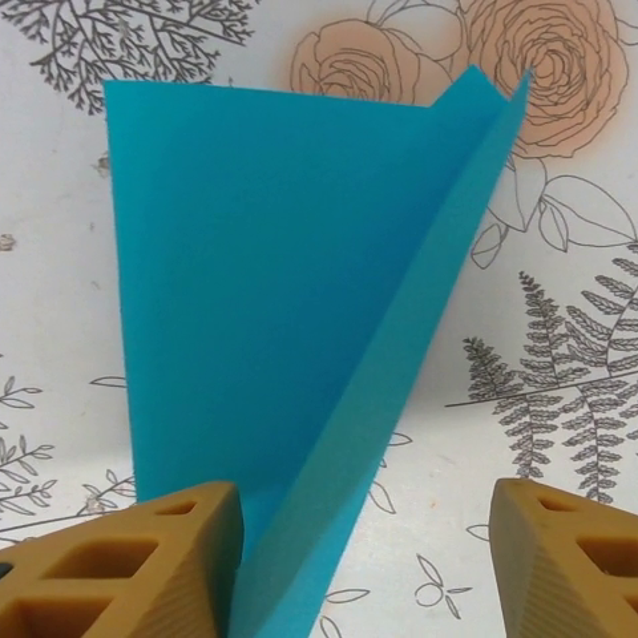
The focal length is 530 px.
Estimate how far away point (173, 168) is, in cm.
10.2
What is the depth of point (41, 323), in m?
0.108
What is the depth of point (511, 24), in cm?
11.0
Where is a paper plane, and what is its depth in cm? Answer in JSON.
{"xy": [283, 266], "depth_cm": 10.7}
